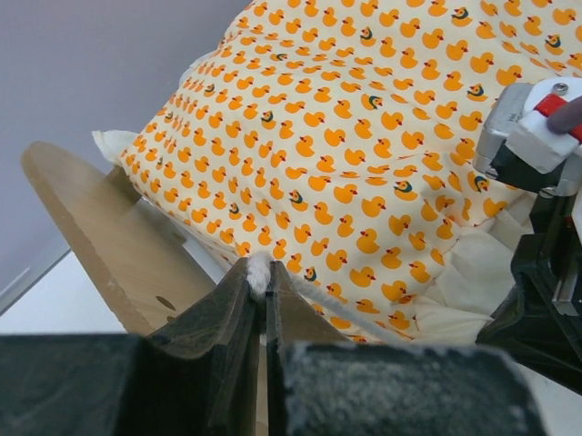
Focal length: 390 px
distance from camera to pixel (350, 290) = 10.4 in.
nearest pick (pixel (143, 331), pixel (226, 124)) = Pixel (143, 331).
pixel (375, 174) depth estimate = 11.5 in.
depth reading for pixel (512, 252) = 11.5 in.
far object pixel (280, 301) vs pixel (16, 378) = Pixel (280, 301).
